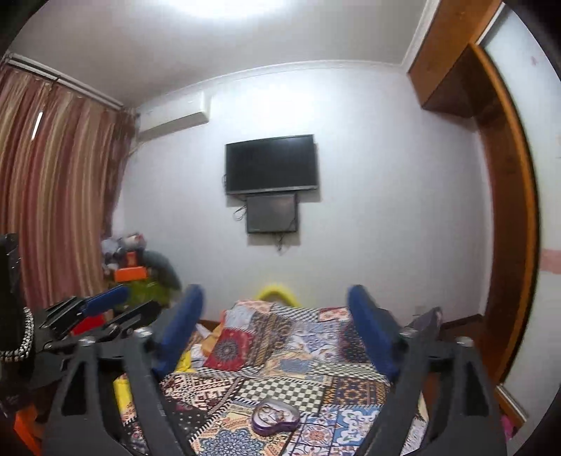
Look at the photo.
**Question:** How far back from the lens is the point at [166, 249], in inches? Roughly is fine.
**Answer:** 75 inches

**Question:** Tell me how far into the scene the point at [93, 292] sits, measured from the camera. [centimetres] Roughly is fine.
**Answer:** 138 centimetres

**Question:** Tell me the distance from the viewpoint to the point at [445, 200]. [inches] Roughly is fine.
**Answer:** 55 inches

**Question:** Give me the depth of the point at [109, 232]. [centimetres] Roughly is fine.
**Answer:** 185 centimetres

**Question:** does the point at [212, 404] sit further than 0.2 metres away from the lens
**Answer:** Yes

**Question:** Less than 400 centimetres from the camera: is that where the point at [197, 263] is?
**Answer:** Yes

